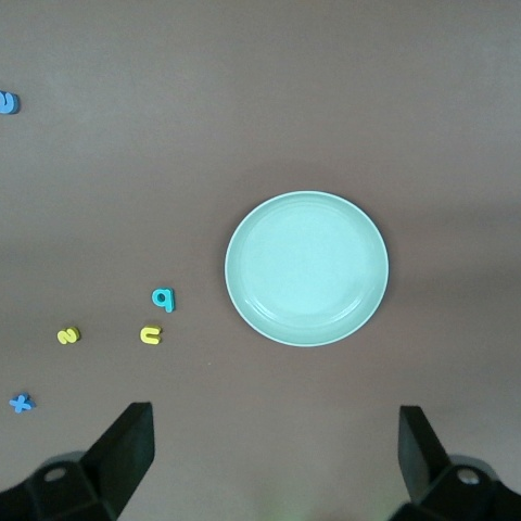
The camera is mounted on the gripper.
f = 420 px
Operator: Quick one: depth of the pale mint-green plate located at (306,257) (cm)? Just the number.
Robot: 52.6
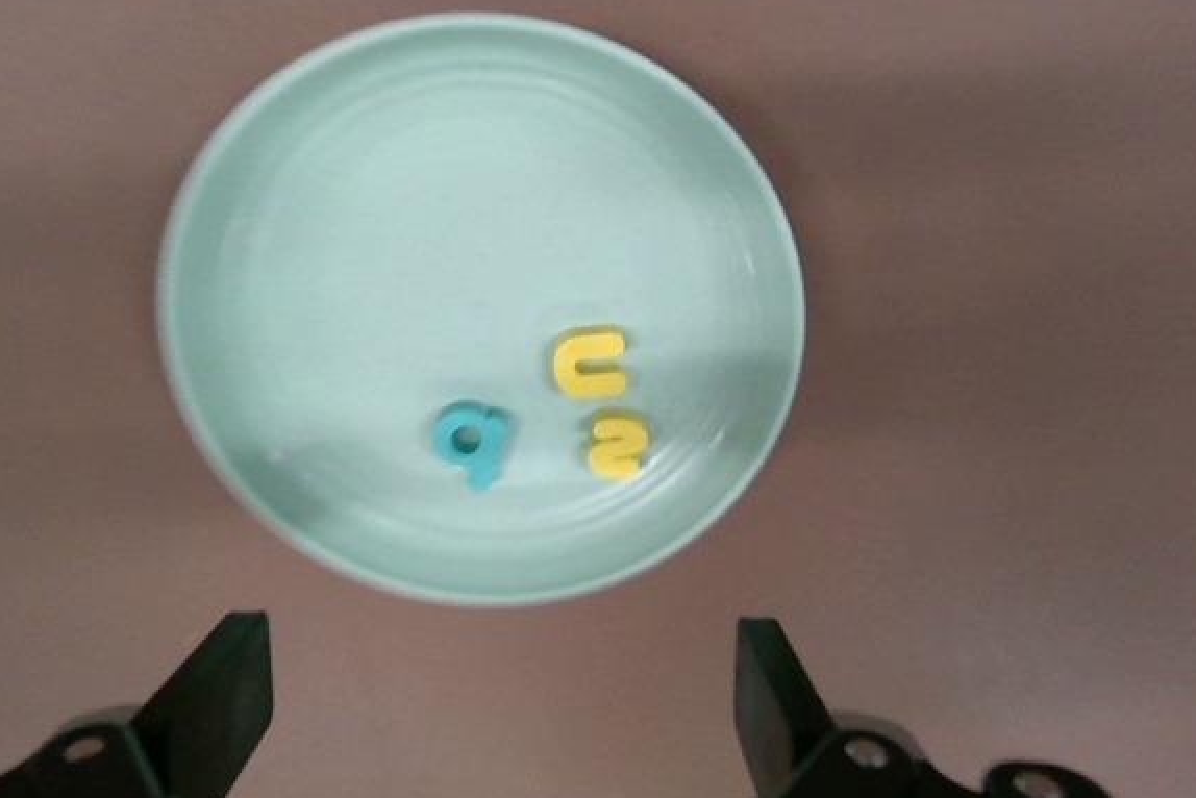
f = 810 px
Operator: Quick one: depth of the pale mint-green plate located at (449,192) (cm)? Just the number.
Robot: 25.3
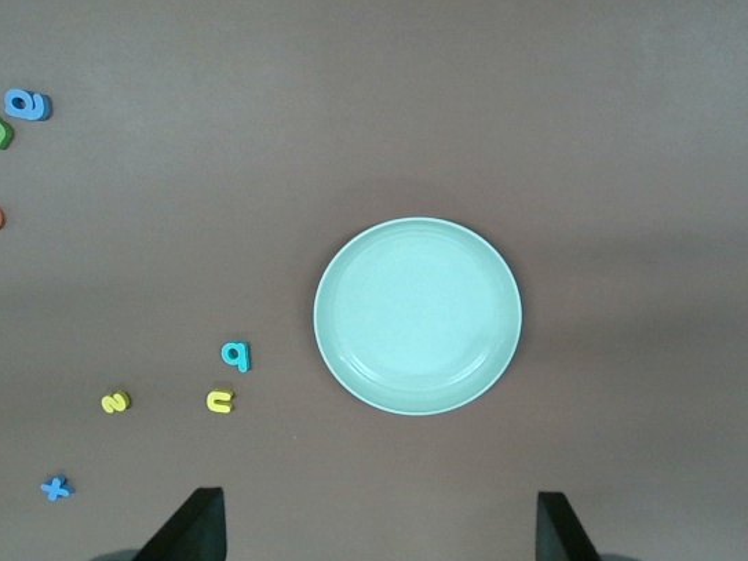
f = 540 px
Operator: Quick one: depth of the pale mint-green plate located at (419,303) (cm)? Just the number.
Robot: 52.6
